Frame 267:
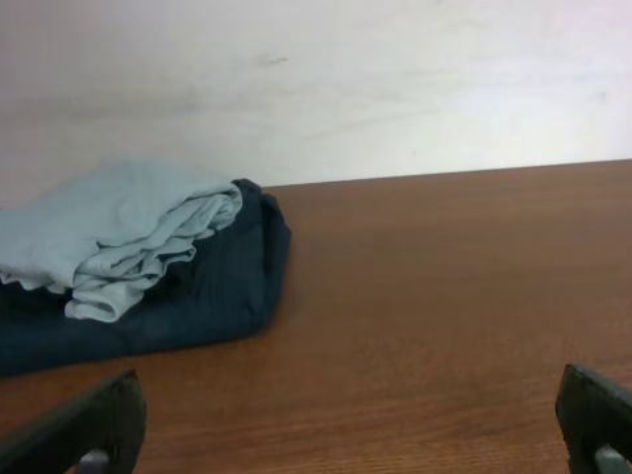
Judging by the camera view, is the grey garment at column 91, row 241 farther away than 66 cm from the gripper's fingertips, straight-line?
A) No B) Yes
A
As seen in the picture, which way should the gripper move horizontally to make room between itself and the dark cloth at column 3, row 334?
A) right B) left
A
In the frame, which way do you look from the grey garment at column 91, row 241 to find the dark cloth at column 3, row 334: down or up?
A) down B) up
A
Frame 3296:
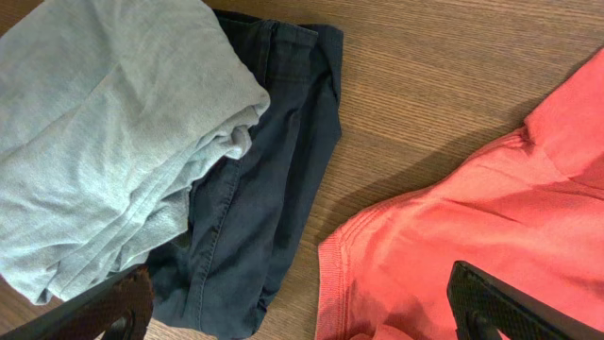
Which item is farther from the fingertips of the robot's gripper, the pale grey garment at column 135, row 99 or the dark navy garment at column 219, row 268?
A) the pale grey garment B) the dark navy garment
A
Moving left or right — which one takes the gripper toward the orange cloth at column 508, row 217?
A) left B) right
B
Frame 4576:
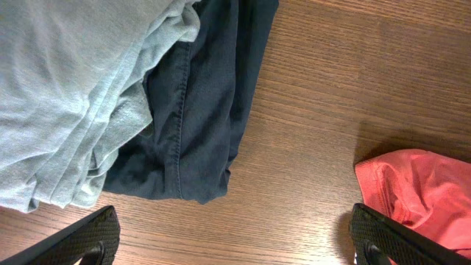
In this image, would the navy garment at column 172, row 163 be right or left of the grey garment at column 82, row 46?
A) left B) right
B
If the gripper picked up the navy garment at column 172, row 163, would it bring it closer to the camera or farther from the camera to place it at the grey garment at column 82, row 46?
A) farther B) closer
B
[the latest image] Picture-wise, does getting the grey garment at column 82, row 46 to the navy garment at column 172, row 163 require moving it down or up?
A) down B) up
A
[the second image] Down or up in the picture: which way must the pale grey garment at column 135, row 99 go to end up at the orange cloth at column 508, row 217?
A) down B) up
A
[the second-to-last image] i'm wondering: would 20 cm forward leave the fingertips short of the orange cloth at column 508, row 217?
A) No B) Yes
A
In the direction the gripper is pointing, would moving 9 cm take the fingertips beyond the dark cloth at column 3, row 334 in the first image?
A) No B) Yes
A
